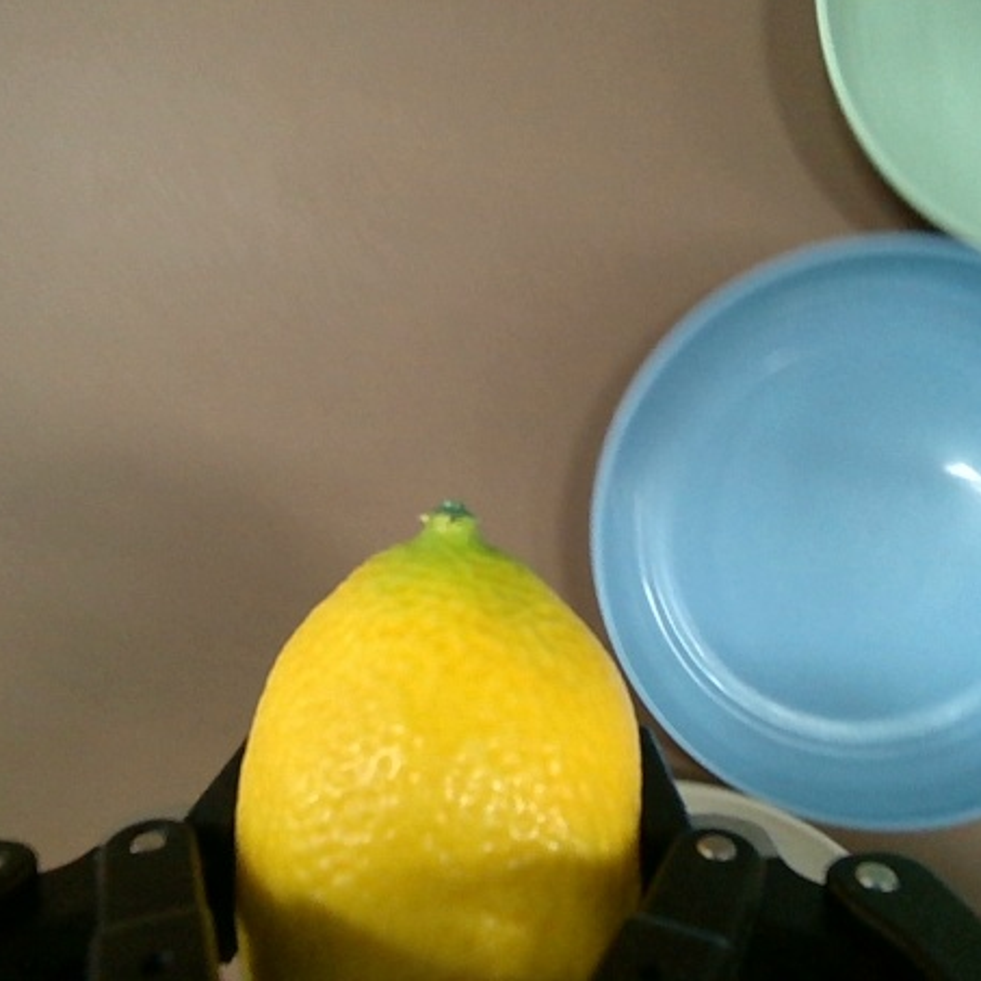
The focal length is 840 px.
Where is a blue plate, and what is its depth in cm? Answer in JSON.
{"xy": [893, 527], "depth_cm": 29.6}
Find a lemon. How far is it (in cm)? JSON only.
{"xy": [440, 802], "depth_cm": 10.0}
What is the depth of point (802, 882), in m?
0.114
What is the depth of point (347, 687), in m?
0.110
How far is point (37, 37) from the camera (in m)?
0.308
